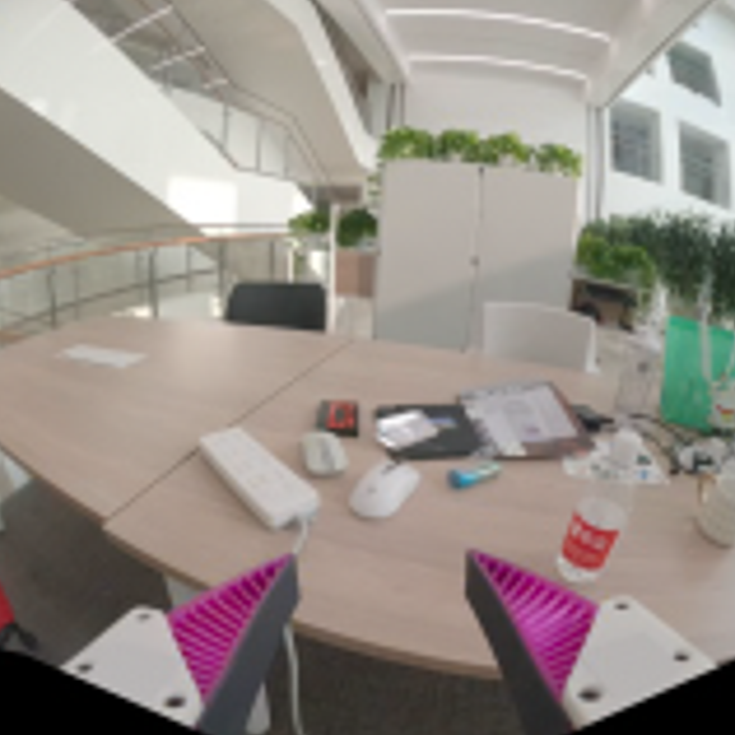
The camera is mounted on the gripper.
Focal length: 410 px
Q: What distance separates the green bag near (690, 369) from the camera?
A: 0.71m
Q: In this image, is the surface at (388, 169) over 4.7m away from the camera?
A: no
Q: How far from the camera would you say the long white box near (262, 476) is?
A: 0.51m
